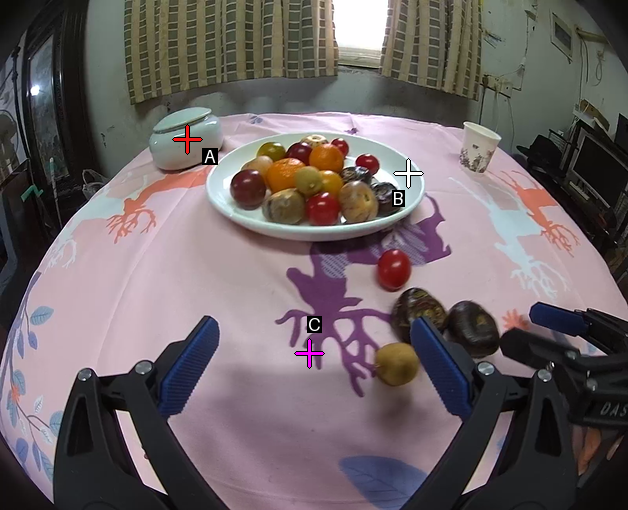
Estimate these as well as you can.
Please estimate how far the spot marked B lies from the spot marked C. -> approx. 9.6 inches
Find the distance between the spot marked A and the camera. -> approx. 12.3 inches
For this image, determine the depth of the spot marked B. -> approx. 11.0 inches
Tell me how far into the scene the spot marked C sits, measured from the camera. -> approx. 5.8 inches
